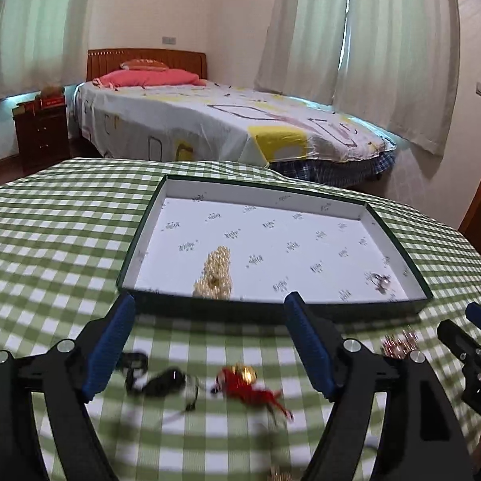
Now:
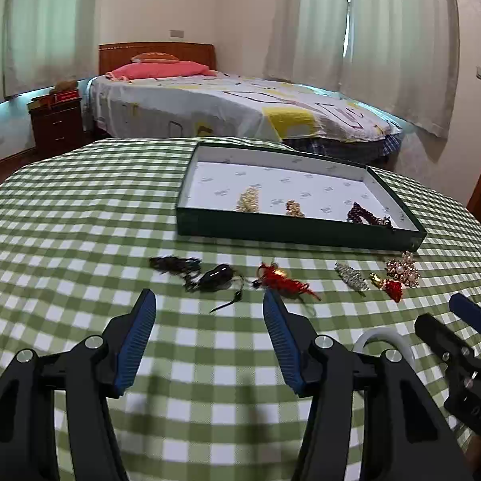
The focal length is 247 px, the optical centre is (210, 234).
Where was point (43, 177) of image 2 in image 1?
[0, 210]
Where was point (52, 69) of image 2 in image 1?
[39, 73]
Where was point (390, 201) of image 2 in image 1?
[392, 249]
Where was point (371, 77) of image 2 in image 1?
[367, 91]
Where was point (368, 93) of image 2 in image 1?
[363, 107]
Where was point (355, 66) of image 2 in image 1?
[350, 78]
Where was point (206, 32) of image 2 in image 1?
[199, 39]
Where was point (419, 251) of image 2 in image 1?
[420, 315]
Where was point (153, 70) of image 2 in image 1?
[141, 78]
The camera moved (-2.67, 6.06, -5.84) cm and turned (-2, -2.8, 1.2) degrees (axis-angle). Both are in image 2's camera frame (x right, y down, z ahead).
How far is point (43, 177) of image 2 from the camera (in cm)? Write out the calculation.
In image 1: (0, 210)
Lens distortion: too large to triangulate
Depth ≈ 36.6 cm
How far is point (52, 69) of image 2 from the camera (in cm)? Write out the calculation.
In image 1: (39, 73)
Lens distortion: too large to triangulate
Depth ≈ 144.8 cm
